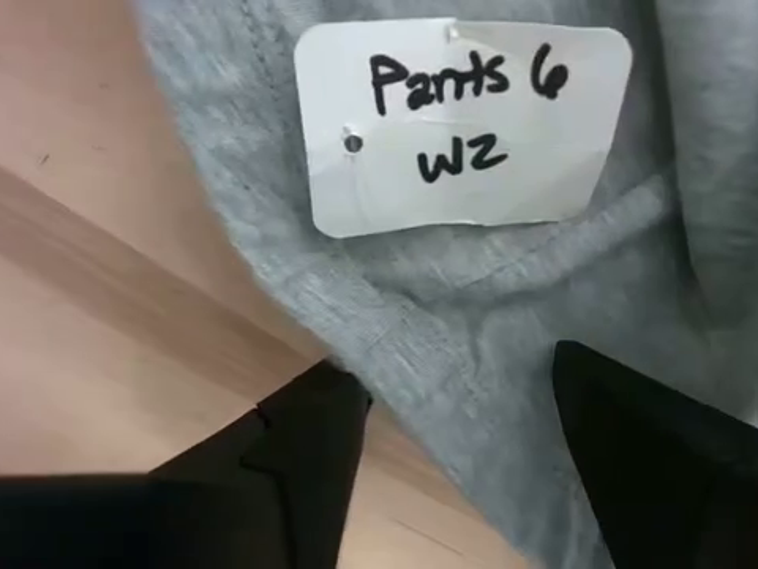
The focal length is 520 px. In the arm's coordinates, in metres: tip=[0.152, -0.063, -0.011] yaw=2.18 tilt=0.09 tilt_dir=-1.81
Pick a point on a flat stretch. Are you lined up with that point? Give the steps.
Flat stretch: at (465, 331)
Spot straight below the gripper: (473, 367)
Offset right in the picture ~ -0.001 m
Offset up in the picture ~ 0.008 m
Picture right, in the arm's axes = (cos(yaw), sin(yaw)) = (cos(2.18), sin(2.18)) = (-0.572, 0.820)
Picture up, in the arm's axes = (-sin(yaw), cos(yaw)) = (-0.820, -0.572)
Move = offset right * picture right + offset up * picture up = -0.001 * (-0.572, 0.820) + 0.008 * (-0.820, -0.572) = (-0.006, -0.005) m
Goal = tip + move = (0.152, -0.063) + (-0.006, -0.005) = (0.146, -0.068) m
Length of the move = sqrt((-0.006)**2 + (-0.005)**2) = 0.008 m
Lined up (within 0.02 m)? 0.008 < 0.02, so yes
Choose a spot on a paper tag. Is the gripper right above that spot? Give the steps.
Paper tag: at (460, 117)
Spot straight below the gripper: (473, 367)
Offset right in the picture ~ -0.003 m
Offset up in the picture ~ 0.051 m
Picture right, in the arm's axes = (cos(yaw), sin(yaw)) = (cos(2.18), sin(2.18)) = (-0.572, 0.820)
Picture up, in the arm's axes = (-sin(yaw), cos(yaw)) = (-0.820, -0.572)
Move = offset right * picture right + offset up * picture up = -0.003 * (-0.572, 0.820) + 0.051 * (-0.820, -0.572) = (-0.040, -0.032) m
Goal = tip + move = (0.152, -0.063) + (-0.040, -0.032) = (0.112, -0.095) m
Length of the move = sqrt((-0.040)**2 + (-0.032)**2) = 0.051 m
Lined up (within 0.02 m)? 0.051 >= 0.02, so no
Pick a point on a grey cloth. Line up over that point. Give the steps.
Grey cloth: at (555, 285)
Spot straight below the gripper: (473, 367)
Offset right in the picture ~ 0.017 m
Offset up in the picture ~ 0.017 m
Picture right, in the arm's axes = (cos(yaw), sin(yaw)) = (cos(2.18), sin(2.18)) = (-0.572, 0.820)
Picture up, in the arm's axes = (-sin(yaw), cos(yaw)) = (-0.820, -0.572)
Move = offset right * picture right + offset up * picture up = 0.017 * (-0.572, 0.820) + 0.017 * (-0.820, -0.572) = (-0.024, 0.004) m
Goal = tip + move = (0.152, -0.063) + (-0.024, 0.004) = (0.128, -0.059) m
Length of the move = sqrt((-0.024)**2 + 0.004**2) = 0.024 m
Lined up before the move (within 0.02 m)? 0.024 >= 0.02, so no
